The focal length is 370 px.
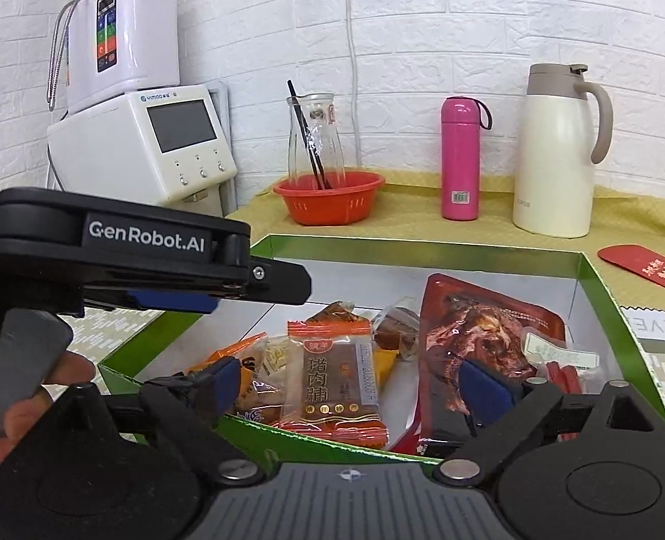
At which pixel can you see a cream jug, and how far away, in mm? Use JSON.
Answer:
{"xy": [556, 153], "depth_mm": 443}

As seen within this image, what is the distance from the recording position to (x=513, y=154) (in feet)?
1.864

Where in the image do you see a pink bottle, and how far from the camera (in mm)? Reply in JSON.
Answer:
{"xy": [460, 158], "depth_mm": 542}

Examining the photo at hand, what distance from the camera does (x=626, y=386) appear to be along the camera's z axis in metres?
0.072

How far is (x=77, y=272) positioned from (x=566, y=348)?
0.830 ft

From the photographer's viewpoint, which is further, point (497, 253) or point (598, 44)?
point (598, 44)

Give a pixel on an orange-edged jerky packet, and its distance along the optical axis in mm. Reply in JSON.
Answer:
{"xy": [333, 379], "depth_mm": 202}

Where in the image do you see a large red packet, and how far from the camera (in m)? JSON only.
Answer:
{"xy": [482, 328], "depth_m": 0.214}

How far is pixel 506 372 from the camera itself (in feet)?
0.612

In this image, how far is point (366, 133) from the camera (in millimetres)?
662

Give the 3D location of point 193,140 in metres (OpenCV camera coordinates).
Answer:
(-0.274, -0.252, 0.674)

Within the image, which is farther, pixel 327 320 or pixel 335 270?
pixel 335 270

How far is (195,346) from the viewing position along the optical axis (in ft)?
0.821

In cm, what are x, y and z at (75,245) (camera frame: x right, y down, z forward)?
(-7.0, -0.6, 8.5)

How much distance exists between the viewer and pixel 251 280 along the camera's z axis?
13.5cm

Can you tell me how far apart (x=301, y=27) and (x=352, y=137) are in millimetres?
249

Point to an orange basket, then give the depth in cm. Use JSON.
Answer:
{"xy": [328, 199], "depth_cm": 55.0}

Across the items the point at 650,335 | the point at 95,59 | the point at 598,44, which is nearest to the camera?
the point at 650,335

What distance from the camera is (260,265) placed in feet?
0.458

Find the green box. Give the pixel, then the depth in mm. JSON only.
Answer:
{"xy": [619, 338], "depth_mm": 166}

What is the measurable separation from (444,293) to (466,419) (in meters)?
0.094

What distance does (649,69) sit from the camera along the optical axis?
396 mm

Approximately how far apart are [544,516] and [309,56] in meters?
0.749
